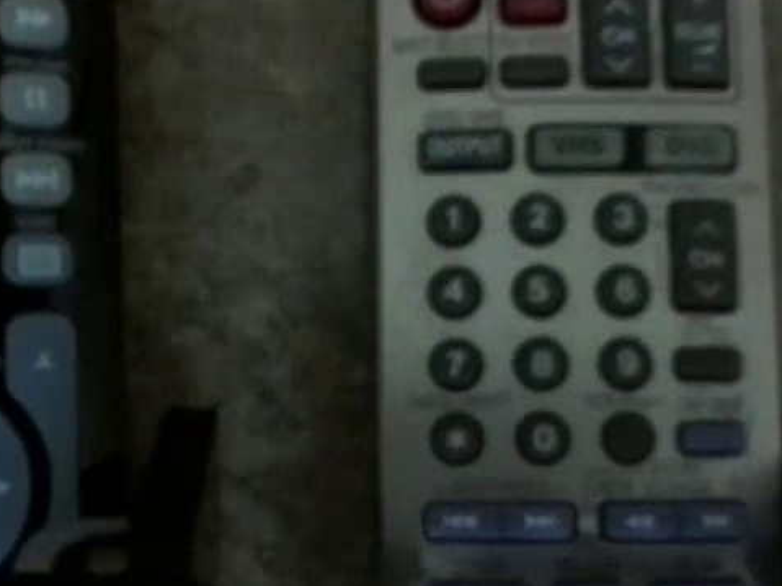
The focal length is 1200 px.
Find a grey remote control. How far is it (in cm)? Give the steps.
Position in the image: (578, 320)
Edges: (379, 321), (773, 307)
Apparent size = √((773 - 379)² + (321 - 307)²) = 394 px
Physical size ≈ 4.7 cm
Depth = focal length · physical size / apparent size = 1200 · 4.7 / 394 = 14.3 cm
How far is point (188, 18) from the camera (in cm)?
16.5
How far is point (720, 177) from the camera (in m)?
0.144
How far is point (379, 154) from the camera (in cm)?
14.6
